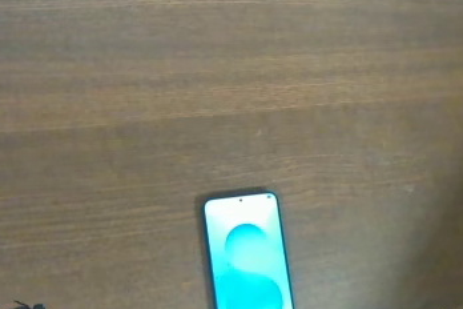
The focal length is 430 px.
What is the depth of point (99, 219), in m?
0.39
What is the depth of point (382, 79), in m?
0.50
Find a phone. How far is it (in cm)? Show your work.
Location: (253, 300)
Edge pixels: (213, 284), (289, 274)
Size in the image = √((289 − 213)² + (284 − 274)²) = 77 px
True size ≈ 7.5 cm
Depth = focal length × true size ÷ size in the image = 430 × 7.5 ÷ 77 = 41.9 cm
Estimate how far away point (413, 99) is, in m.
0.51
